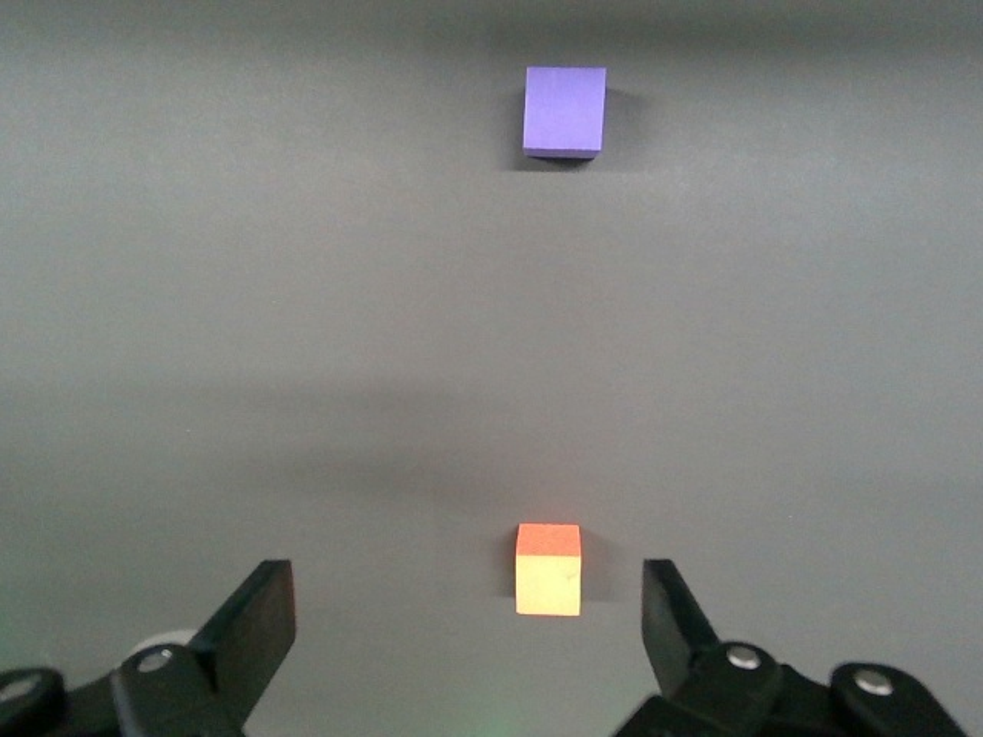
> Does the orange block at [547, 548] measure wider than 2.7 centimetres across?
Options: No | Yes
Yes
> Does the purple block at [564, 95] measure wider than 15 centimetres across?
Options: No | Yes
No
> the depth at the orange block at [547, 548]?
Options: 36 centimetres | 57 centimetres
57 centimetres
> what is distance between the purple block at [564, 95] and the orange block at [547, 548]
Options: 24 centimetres | 66 centimetres | 40 centimetres | 110 centimetres
40 centimetres
